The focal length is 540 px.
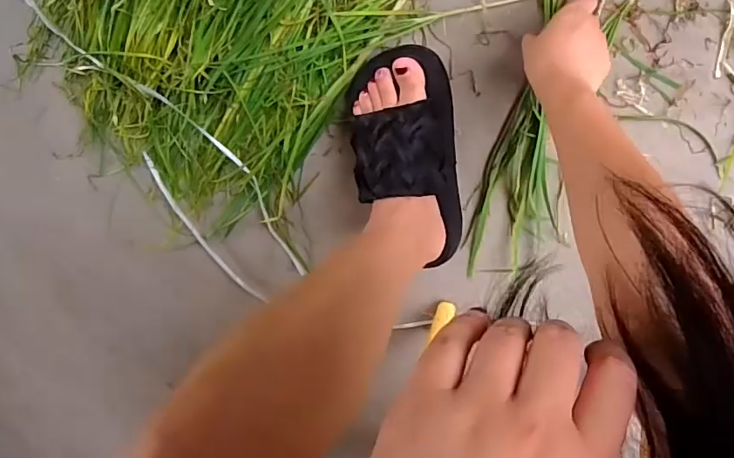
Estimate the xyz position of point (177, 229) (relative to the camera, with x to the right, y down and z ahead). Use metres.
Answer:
(-0.276, 0.000, 0.742)

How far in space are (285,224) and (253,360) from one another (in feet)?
1.24

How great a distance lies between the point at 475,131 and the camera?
56.2cm

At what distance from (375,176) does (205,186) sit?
0.28m

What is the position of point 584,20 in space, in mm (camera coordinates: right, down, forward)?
(185, -184, 413)

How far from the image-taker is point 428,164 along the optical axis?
51.0cm

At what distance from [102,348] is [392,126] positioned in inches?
31.82

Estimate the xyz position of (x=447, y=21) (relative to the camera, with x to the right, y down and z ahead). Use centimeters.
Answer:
(7.7, -21.2, 51.2)

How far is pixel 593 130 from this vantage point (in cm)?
34.0

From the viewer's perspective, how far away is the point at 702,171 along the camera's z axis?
50.2cm

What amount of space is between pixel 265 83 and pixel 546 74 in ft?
1.03

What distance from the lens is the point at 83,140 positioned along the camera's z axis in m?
0.72

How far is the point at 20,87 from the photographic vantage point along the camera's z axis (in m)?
0.72

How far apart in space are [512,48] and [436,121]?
11.3 cm

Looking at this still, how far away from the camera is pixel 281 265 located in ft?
2.35

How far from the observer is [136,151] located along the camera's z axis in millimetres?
696

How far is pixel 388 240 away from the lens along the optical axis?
491 mm
